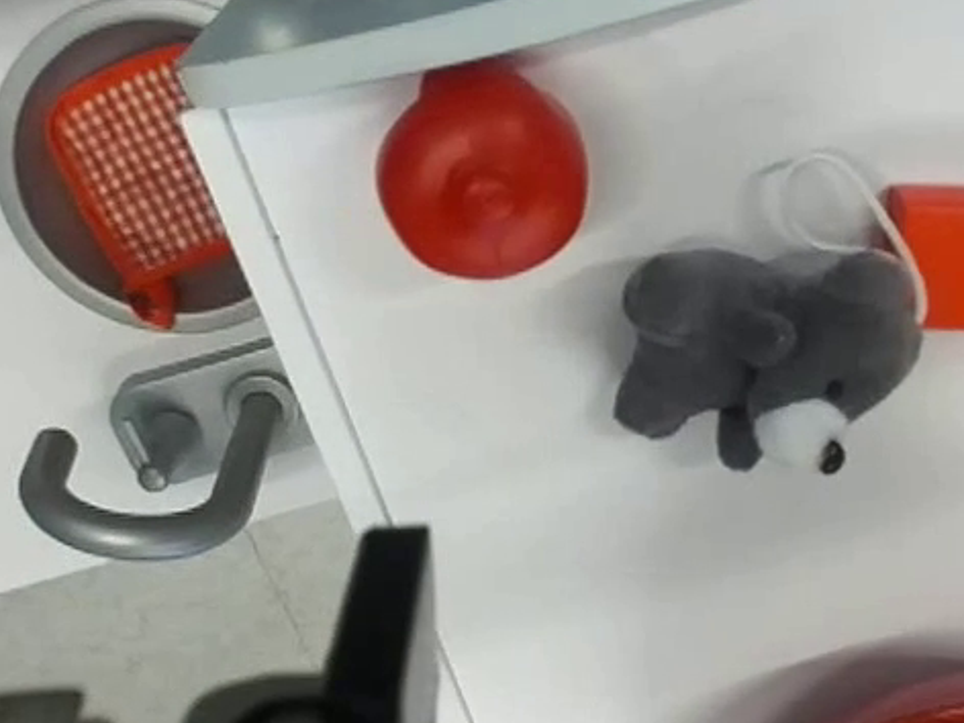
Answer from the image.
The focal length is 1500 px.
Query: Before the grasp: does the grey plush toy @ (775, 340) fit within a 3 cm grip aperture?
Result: no
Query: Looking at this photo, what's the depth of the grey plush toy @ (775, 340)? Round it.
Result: approx. 30 cm
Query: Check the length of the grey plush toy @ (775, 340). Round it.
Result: approx. 6 cm
